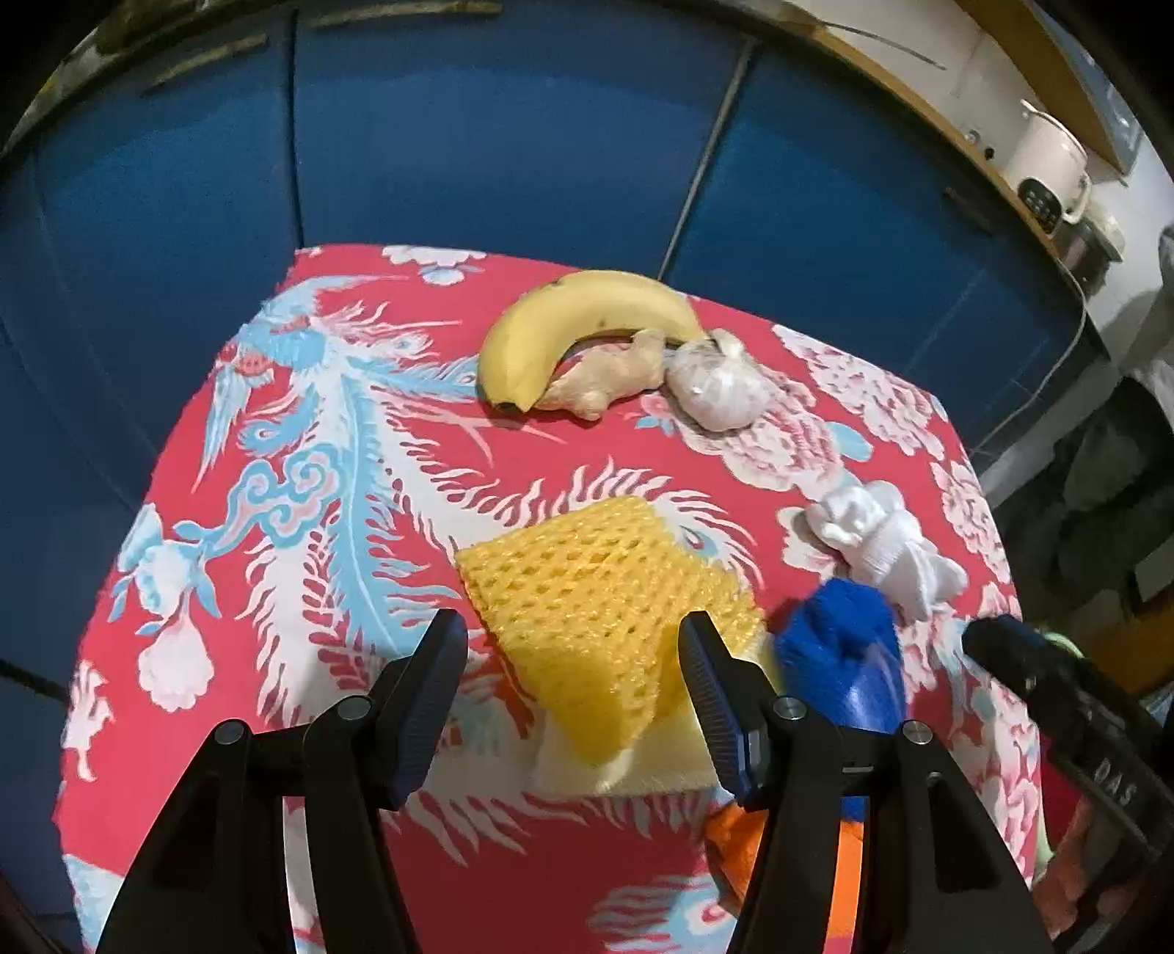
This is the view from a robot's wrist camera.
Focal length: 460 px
1. In image coordinates where y increases downward, which object has the smaller y value: the crumpled white tissue at (888,544) or the garlic bulb at (720,382)?
the garlic bulb
2. Scanning the photo from the right edge inward, does the crumpled white tissue at (888,544) show up later than the ginger root at (610,375)?
no
3. Scanning the image column by column from left to right, which do you reach first, the ginger root at (610,375) or the crumpled white tissue at (888,544)?
the ginger root
